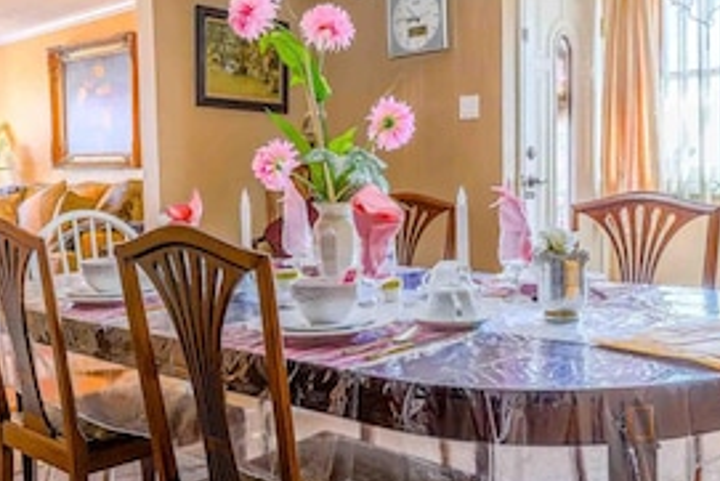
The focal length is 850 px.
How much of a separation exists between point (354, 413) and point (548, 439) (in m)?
0.31

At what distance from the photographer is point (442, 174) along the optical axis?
13.6 feet

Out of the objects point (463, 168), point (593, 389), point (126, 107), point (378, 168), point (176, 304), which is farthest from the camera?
point (126, 107)

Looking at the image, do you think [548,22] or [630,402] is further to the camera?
[548,22]

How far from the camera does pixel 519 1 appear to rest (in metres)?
3.99

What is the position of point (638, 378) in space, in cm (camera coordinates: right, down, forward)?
(41, 20, 125)

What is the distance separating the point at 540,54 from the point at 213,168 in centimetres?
172

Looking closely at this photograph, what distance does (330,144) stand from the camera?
1.93m

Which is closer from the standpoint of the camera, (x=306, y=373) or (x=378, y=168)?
(x=306, y=373)

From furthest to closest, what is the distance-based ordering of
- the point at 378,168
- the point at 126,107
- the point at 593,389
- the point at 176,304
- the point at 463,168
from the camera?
1. the point at 126,107
2. the point at 463,168
3. the point at 378,168
4. the point at 176,304
5. the point at 593,389

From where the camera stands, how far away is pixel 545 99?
166 inches

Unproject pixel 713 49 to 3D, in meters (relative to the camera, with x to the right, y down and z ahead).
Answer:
(1.79, -0.97, 4.22)

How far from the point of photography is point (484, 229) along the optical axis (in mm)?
4035

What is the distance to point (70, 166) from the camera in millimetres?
6796

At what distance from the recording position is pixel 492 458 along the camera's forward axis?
133 centimetres

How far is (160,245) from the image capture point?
1.40 m

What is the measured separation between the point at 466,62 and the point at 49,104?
13.8 ft

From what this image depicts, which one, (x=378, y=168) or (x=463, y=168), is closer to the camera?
(x=378, y=168)

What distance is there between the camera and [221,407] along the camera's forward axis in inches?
57.1

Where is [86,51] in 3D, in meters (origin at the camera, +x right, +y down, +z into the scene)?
(-2.07, -1.44, 6.45)

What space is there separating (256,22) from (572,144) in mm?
3035

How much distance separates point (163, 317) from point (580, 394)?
94cm

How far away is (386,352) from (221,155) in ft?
9.75
